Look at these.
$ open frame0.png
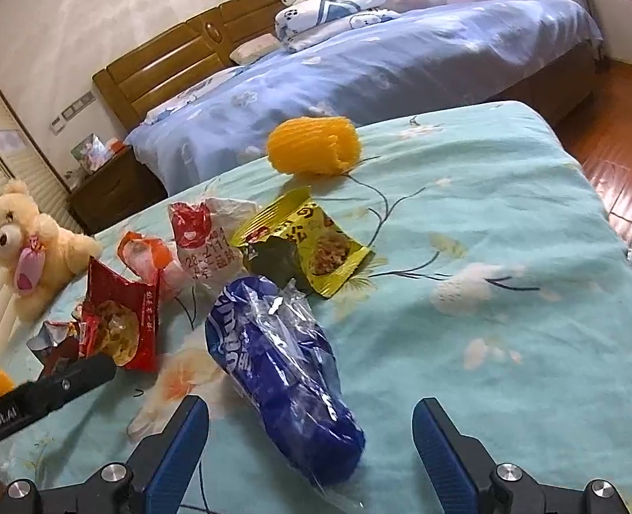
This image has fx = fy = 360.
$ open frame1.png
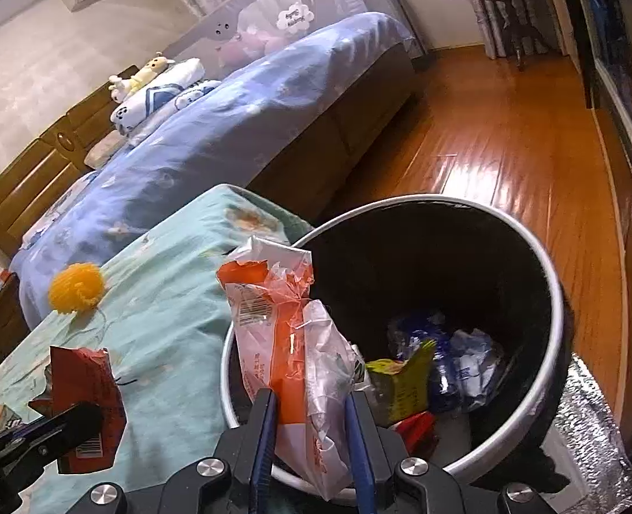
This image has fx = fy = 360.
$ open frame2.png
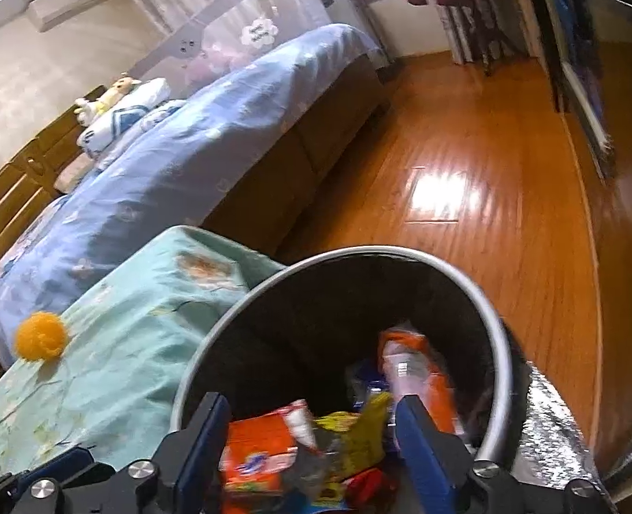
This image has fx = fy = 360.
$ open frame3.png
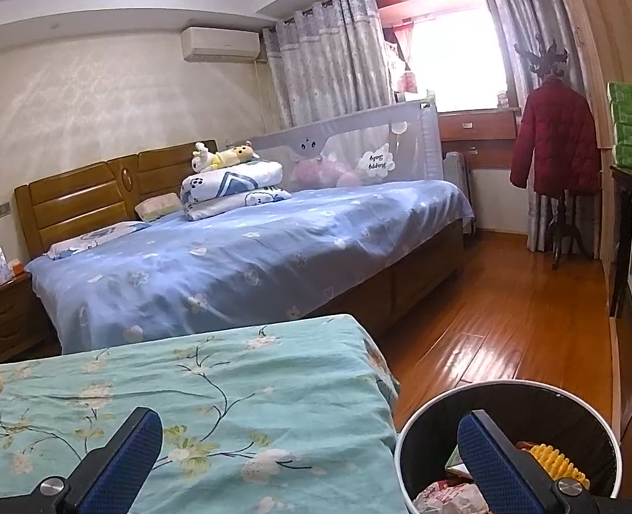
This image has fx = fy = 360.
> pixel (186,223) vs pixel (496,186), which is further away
pixel (496,186)
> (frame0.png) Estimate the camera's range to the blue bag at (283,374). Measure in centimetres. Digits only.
11
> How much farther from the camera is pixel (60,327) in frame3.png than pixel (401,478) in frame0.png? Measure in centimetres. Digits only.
47
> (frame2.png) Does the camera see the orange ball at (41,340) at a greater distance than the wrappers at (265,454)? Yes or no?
Yes.
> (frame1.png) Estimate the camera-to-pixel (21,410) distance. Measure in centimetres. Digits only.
29
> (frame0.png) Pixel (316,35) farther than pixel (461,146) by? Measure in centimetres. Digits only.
117
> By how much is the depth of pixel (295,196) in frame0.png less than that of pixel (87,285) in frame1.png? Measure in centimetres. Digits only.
13
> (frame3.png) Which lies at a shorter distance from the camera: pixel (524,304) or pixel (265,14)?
pixel (524,304)
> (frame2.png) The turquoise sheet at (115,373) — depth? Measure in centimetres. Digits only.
23
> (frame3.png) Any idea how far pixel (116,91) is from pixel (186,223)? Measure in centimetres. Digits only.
137
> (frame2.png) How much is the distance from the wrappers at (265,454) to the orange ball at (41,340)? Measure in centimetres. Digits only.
31
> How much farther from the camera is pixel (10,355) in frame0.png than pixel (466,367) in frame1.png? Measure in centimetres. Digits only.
16
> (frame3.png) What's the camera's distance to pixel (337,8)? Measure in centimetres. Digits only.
237
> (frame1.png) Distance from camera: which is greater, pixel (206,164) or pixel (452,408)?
pixel (206,164)
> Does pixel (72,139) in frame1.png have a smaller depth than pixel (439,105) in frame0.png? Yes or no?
No.
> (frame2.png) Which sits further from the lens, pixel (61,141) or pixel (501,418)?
pixel (61,141)
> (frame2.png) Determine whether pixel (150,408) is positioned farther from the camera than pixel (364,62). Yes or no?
No.
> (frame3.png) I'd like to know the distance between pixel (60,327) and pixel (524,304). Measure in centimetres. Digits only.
158
